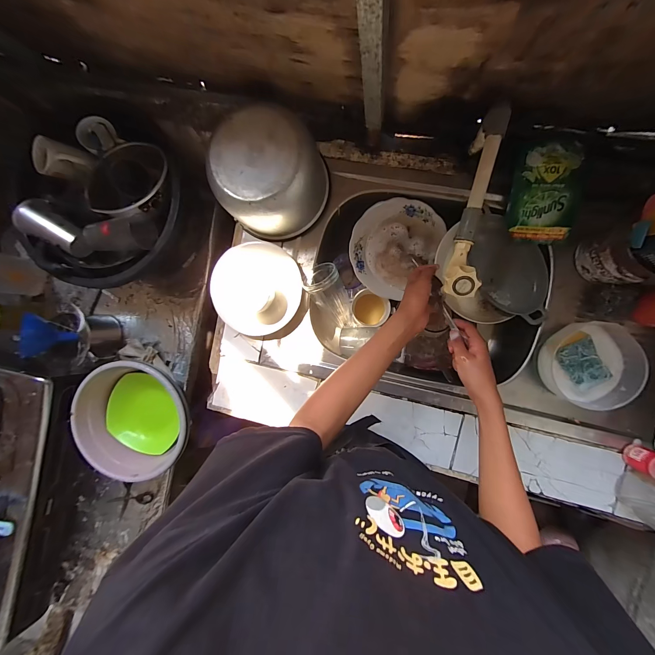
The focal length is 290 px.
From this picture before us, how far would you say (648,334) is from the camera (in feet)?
1.75

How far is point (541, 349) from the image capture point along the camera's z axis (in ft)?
1.83

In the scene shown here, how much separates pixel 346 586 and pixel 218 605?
0.256 ft

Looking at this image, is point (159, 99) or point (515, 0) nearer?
point (515, 0)

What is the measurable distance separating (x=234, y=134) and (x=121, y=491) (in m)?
1.05

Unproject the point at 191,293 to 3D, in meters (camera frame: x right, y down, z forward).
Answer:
(-0.401, -0.101, 0.859)

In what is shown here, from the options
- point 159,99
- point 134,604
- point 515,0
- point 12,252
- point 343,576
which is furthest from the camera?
point 12,252

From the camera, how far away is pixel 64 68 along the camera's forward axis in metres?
0.67

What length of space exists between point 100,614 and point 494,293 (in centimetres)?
68.5

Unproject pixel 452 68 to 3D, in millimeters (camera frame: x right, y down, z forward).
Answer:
(188, -389, 437)

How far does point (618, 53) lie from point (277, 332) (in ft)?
2.16

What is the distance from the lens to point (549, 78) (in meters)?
0.42

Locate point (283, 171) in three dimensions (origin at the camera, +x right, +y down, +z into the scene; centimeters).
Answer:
(-7.7, -27.2, 50.8)

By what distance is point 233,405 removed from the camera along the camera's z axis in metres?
0.66

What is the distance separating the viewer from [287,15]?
406 millimetres

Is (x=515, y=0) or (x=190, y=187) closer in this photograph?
(x=515, y=0)

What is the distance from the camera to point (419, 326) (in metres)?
0.50

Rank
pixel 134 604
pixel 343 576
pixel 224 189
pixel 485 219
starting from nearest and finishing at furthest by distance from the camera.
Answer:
pixel 134 604 → pixel 343 576 → pixel 224 189 → pixel 485 219

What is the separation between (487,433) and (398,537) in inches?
11.02

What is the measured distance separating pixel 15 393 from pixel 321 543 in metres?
0.94

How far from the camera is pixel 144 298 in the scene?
0.86 metres

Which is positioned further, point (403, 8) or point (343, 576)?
point (403, 8)

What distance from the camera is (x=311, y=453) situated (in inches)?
13.83
